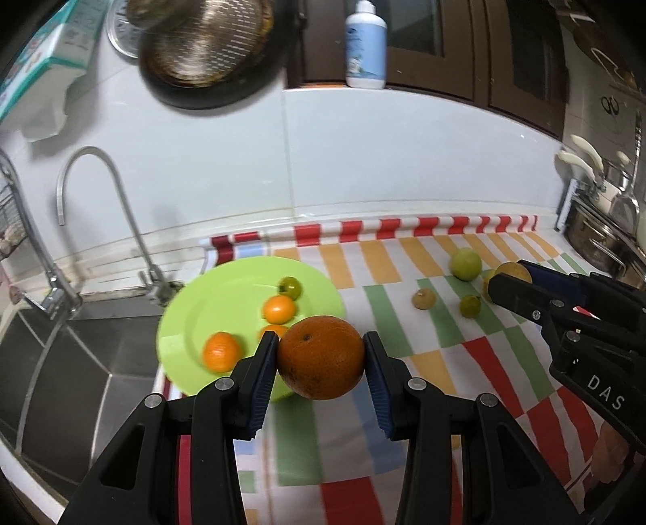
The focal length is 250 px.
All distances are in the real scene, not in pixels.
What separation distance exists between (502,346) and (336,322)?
0.250 metres

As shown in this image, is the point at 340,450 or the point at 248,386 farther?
the point at 340,450

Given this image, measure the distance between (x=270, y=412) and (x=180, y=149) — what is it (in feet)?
1.190

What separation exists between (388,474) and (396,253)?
0.312 m

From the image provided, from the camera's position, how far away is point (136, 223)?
1.140 ft

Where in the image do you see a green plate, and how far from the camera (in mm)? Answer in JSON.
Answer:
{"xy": [210, 307], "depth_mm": 295}

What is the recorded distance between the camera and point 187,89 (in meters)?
0.214

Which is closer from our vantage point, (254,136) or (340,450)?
(340,450)

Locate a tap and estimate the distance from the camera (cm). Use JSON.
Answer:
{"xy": [126, 204], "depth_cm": 23.8}

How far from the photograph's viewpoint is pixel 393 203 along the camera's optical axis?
0.401 meters

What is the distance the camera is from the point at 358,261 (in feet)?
1.208

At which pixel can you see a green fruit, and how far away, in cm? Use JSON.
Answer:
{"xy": [291, 287], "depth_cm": 28.9}

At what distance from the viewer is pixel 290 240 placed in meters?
0.396

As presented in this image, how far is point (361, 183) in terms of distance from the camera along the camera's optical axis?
37.2 cm

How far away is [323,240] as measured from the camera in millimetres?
404

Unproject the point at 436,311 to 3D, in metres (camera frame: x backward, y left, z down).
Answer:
(-0.283, -0.144, 0.046)

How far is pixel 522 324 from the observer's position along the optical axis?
25.0 cm

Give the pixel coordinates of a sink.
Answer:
[61, 355]

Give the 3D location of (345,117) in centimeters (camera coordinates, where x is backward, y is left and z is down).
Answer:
(-30.2, -3.5, -22.4)

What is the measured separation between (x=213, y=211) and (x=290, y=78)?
252 millimetres

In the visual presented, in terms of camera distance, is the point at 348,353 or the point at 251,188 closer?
the point at 348,353
